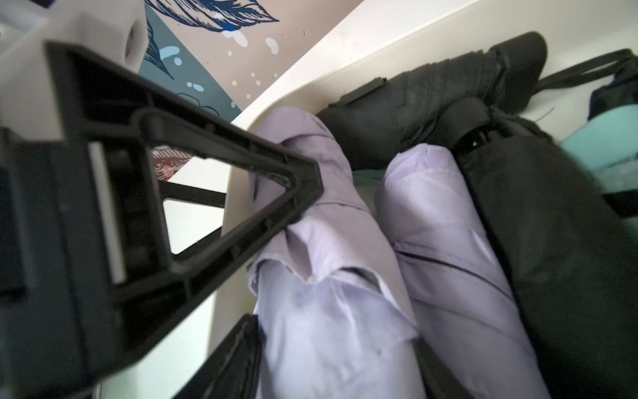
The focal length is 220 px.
[request] Who is nearer to the camera, point <433, 187> or point <175, 97>?
[reply] Point <175, 97>.
[request] Which is closer: point <234, 15>, point <299, 212>?
[reply] Point <299, 212>.
[request] How far into the scene is point <241, 20>, counting from the camera? No need to be exact.
[reply] Roughly 35 cm.
[request] Estimate the camera's range to point <519, 201>. No need to be exact.
[reply] Roughly 10 cm.
[request] Give me the range from the camera to point <499, 146>. No need to be exact.
[reply] Roughly 11 cm.
